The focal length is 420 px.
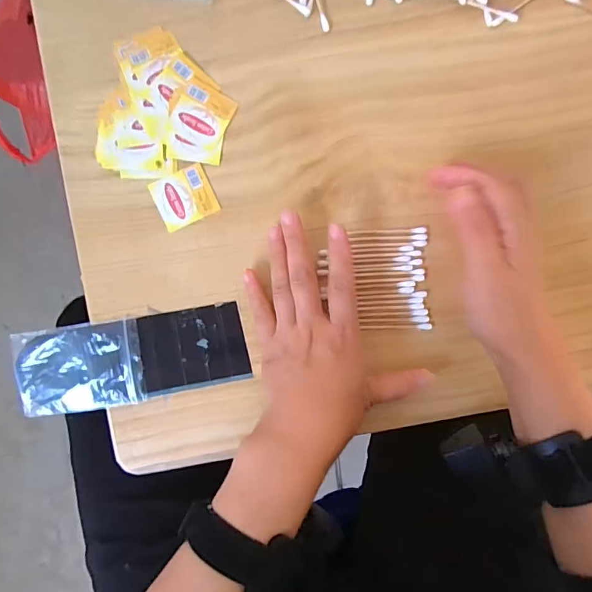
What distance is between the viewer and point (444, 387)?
11.82 inches

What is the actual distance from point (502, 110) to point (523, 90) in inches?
0.86

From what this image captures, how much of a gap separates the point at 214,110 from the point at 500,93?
0.214 m

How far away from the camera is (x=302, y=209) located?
0.313 metres

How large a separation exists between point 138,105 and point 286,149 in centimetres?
11.4

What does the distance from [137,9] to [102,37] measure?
0.109 feet

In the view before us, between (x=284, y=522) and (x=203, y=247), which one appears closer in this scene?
(x=284, y=522)

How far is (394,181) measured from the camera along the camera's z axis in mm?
311

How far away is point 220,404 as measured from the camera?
319 millimetres

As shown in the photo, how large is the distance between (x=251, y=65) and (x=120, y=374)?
252mm

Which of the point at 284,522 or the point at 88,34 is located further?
the point at 88,34

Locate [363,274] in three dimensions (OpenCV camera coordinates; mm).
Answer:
(51, -16, 308)

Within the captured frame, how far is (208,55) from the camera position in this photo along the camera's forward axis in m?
0.316

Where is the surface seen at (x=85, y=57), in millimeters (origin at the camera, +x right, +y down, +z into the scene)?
(-156, -177, 320)

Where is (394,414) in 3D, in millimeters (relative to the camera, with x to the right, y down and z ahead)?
(71, 85, 295)

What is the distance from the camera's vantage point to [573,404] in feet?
0.733

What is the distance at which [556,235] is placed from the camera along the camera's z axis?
0.306 metres

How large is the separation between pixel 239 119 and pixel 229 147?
0.022 m

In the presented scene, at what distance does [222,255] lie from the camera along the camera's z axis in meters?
0.321

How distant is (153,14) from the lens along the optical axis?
1.039ft
